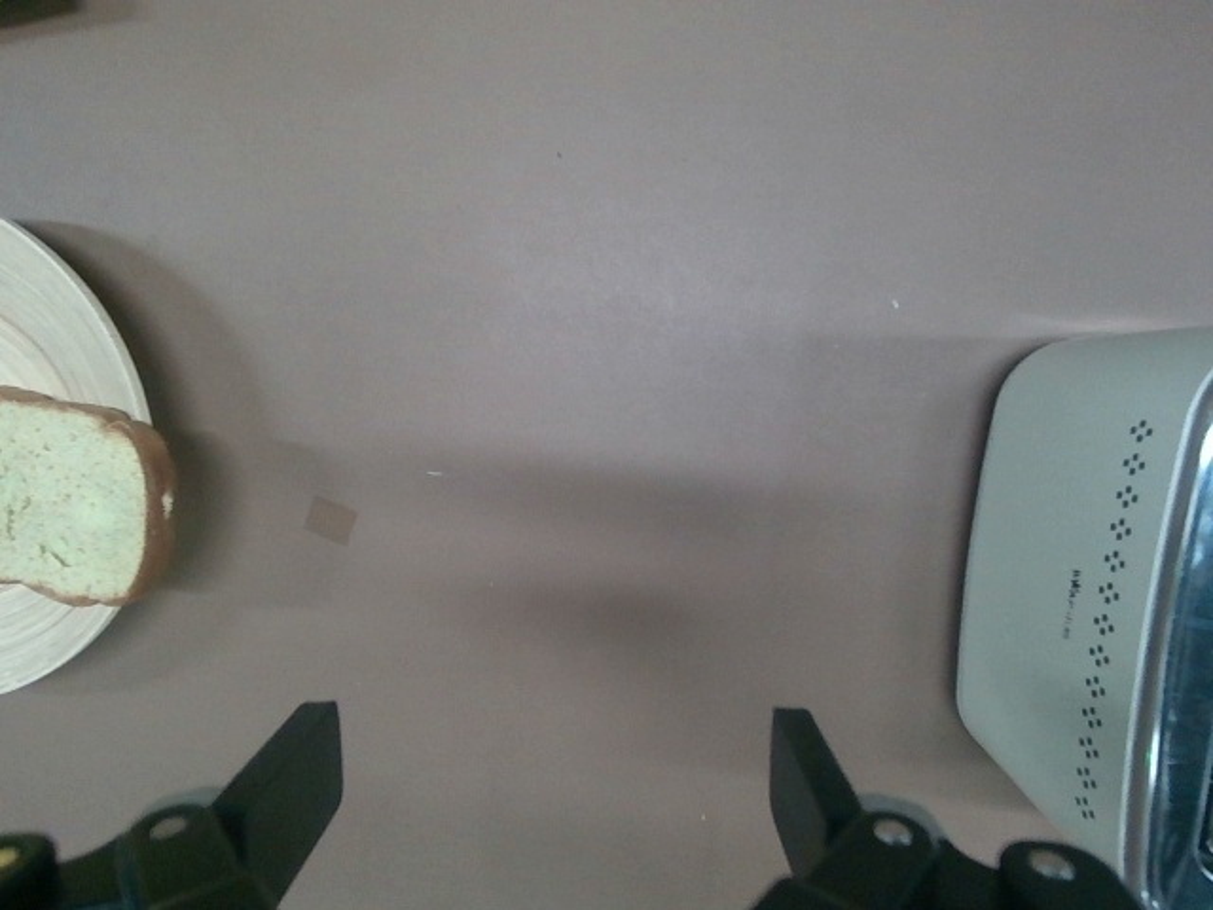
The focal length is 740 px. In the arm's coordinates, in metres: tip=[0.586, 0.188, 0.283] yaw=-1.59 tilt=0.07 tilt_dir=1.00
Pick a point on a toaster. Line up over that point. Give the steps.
Toaster: at (1081, 588)
Going straight down, the gripper lands at: (617, 518)
Gap right in the image ≈ 0.206 m
Gap up in the image ≈ -0.011 m
Image right, in the arm's axes = (cos(yaw), sin(yaw)) = (cos(-1.59), sin(-1.59)) = (-0.019, -1.000)
Image up, in the arm's axes = (-sin(yaw), cos(yaw)) = (1.000, -0.019)
Move = gap right × image right + gap up × image up = 0.206 × (-0.019, -1.000) + (-0.011) × (1.000, -0.019) = (-0.015, -0.206) m
New position = tip + move = (0.586, 0.188) + (-0.015, -0.206) = (0.571, -0.018) m
Length of the move = √((-0.015)² + (-0.206)²) = 0.207 m
Lined up to begin with (within 0.02 m)? 0.207 ≥ 0.02, so no
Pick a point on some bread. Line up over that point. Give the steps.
Bread: at (76, 497)
Going straight down, the gripper lands at: (617, 518)
Gap right in the image ≈ -0.306 m
Gap up in the image ≈ 0.020 m
Image right, in the arm's axes = (cos(yaw), sin(yaw)) = (cos(-1.59), sin(-1.59)) = (-0.019, -1.000)
Image up, in the arm's axes = (-sin(yaw), cos(yaw)) = (1.000, -0.019)
Move = gap right × image right + gap up × image up = -0.306 × (-0.019, -1.000) + 0.020 × (1.000, -0.019) = (0.026, 0.306) m
New position = tip + move = (0.586, 0.188) + (0.026, 0.306) = (0.612, 0.494) m
Length of the move = √(0.026² + 0.306²) = 0.307 m
Lined up to begin with (within 0.02 m)? 0.307 ≥ 0.02, so no
